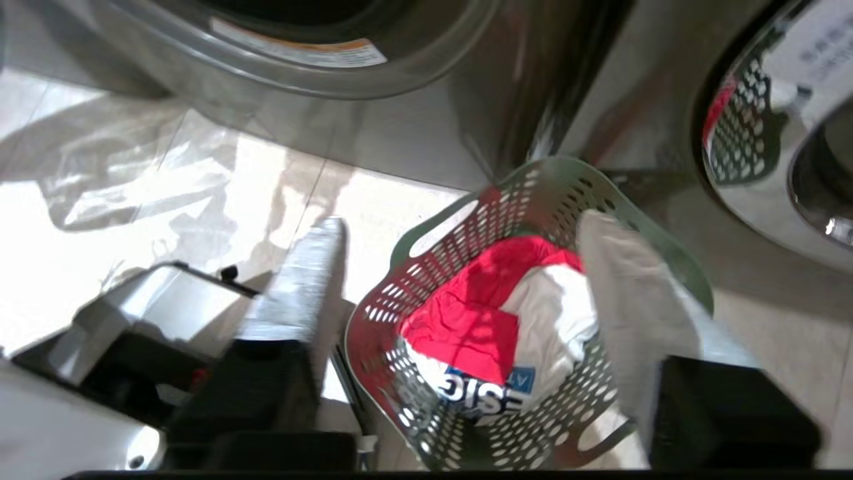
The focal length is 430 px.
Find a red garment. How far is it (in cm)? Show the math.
Position in the image: (457, 331)
Endpoints: (445, 362), (534, 235)
Size in the image = √((534 − 445)² + (362 − 235)²) = 155 px
Physical size ≈ 24.3 cm
Distance = focal length × physical size / size in the image = 430 × 24.3 / 155 = 67.4 cm
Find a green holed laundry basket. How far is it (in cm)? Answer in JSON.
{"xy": [537, 202], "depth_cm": 59.9}
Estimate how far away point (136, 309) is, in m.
0.56
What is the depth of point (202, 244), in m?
0.84
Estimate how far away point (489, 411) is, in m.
0.67
